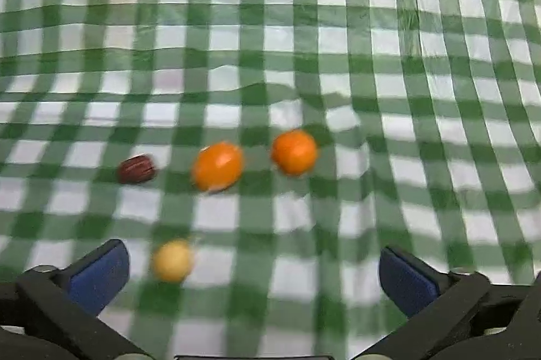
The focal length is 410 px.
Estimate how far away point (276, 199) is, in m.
0.311
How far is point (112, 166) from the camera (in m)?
0.329
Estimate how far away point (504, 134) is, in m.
0.367
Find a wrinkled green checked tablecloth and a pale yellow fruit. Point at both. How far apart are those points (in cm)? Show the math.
Wrinkled green checked tablecloth: at (313, 4), depth ≈ 43.9 cm
Pale yellow fruit: at (172, 260), depth ≈ 24.7 cm
Difference across the image ≈ 26.2 cm
Depth difference = 43.9 - 24.7 = 19.2 cm
Straight-line distance = √(difference across the image² + depth difference²) = √(26.2² + 19.2²) = 32.5 cm
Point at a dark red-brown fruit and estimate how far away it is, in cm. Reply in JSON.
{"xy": [137, 169], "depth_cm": 31.1}
